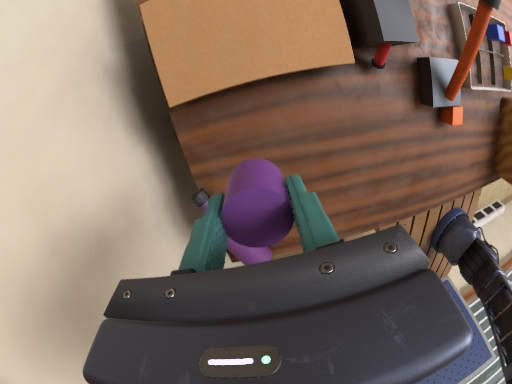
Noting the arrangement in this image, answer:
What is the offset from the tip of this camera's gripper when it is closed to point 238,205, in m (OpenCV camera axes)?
(-0.010, 0.005, -0.032)

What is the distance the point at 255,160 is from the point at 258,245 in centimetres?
6.1

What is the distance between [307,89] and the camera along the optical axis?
327 millimetres

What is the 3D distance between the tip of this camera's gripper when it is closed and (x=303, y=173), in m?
0.27

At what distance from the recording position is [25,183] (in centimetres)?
15.2

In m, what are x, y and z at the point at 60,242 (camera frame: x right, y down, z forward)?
(-0.261, 0.067, 0.194)

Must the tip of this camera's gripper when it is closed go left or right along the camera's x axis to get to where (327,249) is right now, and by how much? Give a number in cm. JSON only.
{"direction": "right", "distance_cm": 2.2}

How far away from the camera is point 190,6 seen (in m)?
0.20

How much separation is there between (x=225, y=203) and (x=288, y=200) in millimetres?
36

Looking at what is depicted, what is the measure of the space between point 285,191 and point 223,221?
0.138 feet

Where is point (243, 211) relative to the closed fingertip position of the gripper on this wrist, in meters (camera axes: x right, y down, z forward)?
(-0.008, 0.008, -0.031)

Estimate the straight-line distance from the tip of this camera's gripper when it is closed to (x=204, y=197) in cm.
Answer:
26.4

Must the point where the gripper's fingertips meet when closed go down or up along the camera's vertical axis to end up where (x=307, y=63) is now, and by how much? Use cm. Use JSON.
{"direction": "up", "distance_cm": 18.0}

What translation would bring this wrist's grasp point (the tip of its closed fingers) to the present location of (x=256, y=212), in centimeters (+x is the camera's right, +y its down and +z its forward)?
(0.0, 0.9, -3.1)

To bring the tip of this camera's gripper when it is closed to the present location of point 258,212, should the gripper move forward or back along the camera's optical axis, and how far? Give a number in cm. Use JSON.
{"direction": "back", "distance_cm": 3.1}

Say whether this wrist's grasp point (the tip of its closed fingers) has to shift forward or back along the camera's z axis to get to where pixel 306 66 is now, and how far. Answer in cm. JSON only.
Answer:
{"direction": "forward", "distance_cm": 10.0}

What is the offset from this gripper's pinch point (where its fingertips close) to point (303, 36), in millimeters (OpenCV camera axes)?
(64, -215, 79)

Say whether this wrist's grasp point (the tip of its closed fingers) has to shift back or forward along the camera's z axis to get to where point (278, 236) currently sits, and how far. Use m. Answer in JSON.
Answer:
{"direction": "back", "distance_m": 0.021}

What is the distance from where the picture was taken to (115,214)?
32.6 cm

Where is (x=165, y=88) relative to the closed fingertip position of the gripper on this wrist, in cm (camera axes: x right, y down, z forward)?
(-13.0, -15.1, 11.0)
